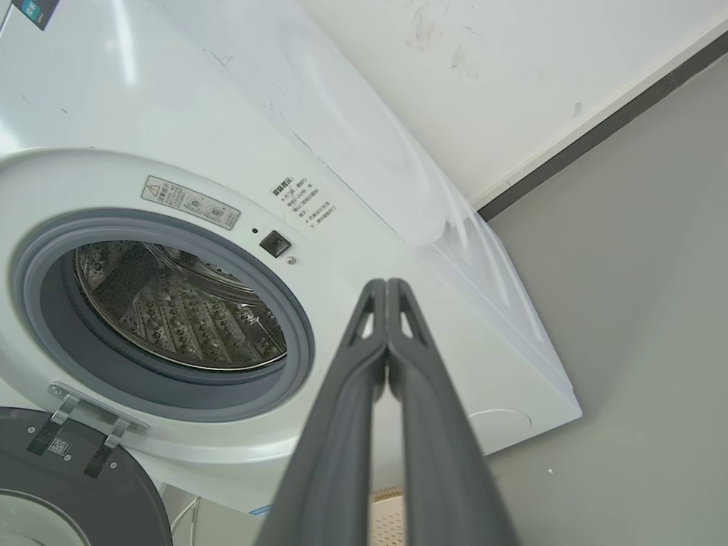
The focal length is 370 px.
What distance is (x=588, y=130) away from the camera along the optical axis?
2.729 ft

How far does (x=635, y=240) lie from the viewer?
63.9 cm

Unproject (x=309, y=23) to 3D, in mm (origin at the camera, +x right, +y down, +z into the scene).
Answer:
(-86, -397, 590)

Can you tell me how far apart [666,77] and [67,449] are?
1.261 metres

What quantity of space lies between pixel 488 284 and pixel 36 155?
49.8 centimetres

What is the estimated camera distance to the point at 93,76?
0.872 feet

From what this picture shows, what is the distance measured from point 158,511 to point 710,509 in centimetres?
69.4

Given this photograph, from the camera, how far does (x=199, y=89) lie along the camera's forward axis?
0.268 metres

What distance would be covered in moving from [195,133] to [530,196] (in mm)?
859

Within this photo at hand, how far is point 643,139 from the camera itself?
76.3cm

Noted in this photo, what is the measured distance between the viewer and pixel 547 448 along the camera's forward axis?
0.535 meters

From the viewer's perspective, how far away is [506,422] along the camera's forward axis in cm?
51.1

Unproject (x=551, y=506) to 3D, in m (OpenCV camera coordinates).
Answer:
(0.250, 0.313, 0.486)

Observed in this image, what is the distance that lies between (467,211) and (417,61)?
34.1 cm

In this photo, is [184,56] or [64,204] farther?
[64,204]

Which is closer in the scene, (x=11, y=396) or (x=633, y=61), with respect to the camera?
(x=11, y=396)

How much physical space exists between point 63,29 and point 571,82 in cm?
88.3

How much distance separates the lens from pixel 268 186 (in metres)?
0.310

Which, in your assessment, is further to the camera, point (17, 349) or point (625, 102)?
point (625, 102)

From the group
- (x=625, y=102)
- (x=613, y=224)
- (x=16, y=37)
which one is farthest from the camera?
(x=625, y=102)

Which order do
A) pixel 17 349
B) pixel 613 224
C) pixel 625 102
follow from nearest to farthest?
pixel 17 349
pixel 613 224
pixel 625 102

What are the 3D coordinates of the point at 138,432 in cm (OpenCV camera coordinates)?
(-33.9, 24.0, 57.4)

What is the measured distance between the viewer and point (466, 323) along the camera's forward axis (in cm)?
39.8
